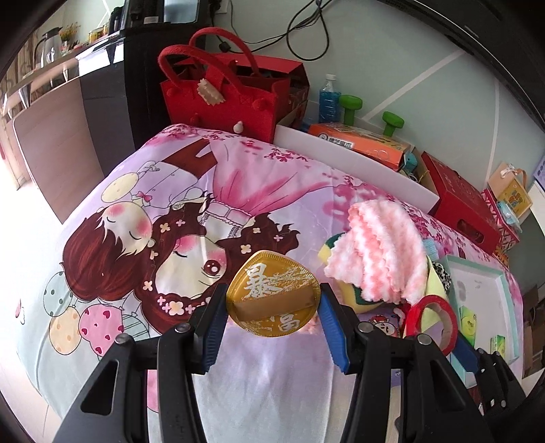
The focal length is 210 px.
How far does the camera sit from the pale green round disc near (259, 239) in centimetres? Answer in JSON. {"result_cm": null}
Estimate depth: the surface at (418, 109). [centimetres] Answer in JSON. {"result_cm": 45.5}
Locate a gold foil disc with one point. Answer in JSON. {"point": [273, 292]}
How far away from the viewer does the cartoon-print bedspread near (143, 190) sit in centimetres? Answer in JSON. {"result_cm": 24.9}
